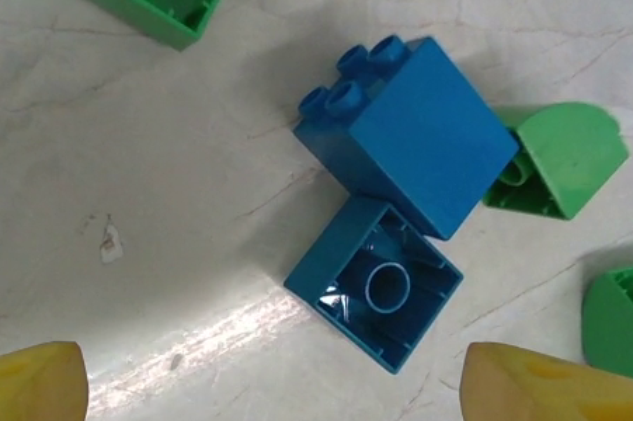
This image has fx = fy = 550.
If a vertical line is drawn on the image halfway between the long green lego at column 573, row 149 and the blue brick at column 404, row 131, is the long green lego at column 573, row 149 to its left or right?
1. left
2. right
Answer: 2.
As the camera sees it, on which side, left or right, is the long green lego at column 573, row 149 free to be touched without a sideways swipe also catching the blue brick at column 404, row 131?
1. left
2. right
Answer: 2.
